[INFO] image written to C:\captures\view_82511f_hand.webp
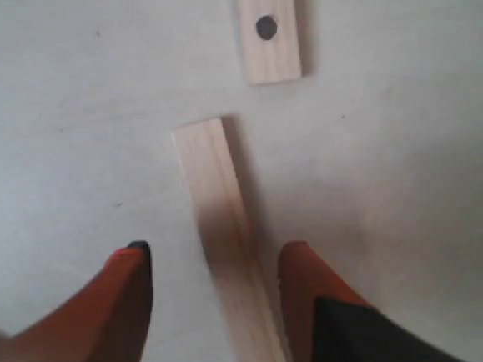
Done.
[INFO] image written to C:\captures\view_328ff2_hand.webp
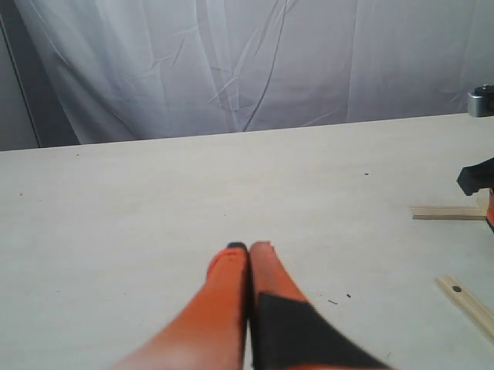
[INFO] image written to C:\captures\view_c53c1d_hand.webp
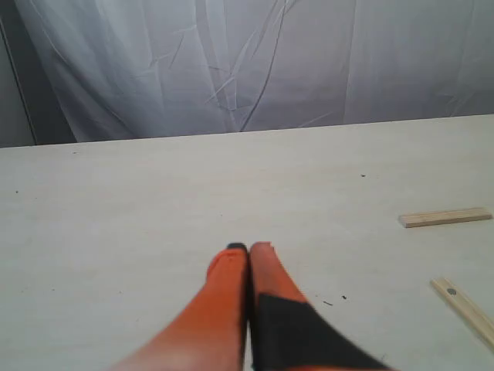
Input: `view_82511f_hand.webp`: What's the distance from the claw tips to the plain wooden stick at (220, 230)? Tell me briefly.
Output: About 22 mm from the plain wooden stick at (220, 230).
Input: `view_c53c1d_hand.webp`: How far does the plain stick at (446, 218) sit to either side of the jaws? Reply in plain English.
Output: 235 mm to the right to line up with the plain stick at (446, 218).
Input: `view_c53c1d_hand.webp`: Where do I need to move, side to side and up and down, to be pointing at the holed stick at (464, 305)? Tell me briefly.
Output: Slide 195 mm to the right and 164 mm down.
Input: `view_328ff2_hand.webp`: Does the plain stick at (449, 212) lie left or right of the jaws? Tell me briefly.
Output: I'm going with right.
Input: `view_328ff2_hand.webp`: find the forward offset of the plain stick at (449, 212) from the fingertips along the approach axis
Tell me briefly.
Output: It's 309 mm.
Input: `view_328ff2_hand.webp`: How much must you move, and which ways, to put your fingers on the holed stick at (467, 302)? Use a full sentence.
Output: The fingertips need to go 196 mm to the right, 160 mm down and 177 mm forward.
